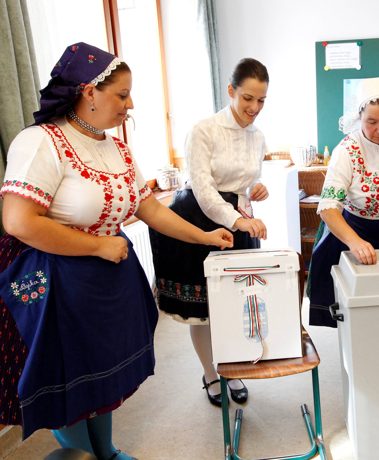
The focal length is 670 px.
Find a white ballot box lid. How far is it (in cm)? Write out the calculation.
Position in the image: (251, 258)
Edges: (204, 263), (298, 258)
Size in the image = sqrt((298 - 204)**2 + (263 - 258)**2) = 94 px
Actual size ~ 37.1 cm
Depth = focal length * actual size / size in the image = 670 * 37.1 / 94 = 264.4 cm
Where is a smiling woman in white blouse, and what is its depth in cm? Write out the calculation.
Position in the image: (213, 207)
Edges: (208, 397), (247, 58)
Size in the image = sqrt((247 - 208)**2 + (397 - 58)**2) = 341 px
Actual size ~ 153.8 cm
Depth = focal length * actual size / size in the image = 670 * 153.8 / 341 = 302.2 cm
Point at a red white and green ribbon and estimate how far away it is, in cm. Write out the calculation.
Position in the image: (251, 297)
Edges: (248, 266), (259, 359)
Size in the image = sqrt((259 - 248)**2 + (359 - 266)**2) = 94 px
Actual size ~ 37.5 cm
Depth = focal length * actual size / size in the image = 670 * 37.5 / 94 = 267.3 cm
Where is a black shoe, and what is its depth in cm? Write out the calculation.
Position in the image: (215, 397)
Edges: (203, 375), (220, 406)
Size in the image = sqrt((220 - 203)**2 + (406 - 375)**2) = 35 px
Actual size ~ 17.6 cm
Depth = focal length * actual size / size in the image = 670 * 17.6 / 35 = 336.9 cm
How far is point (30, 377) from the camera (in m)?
2.307
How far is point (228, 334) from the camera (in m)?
2.689
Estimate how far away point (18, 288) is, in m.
2.332
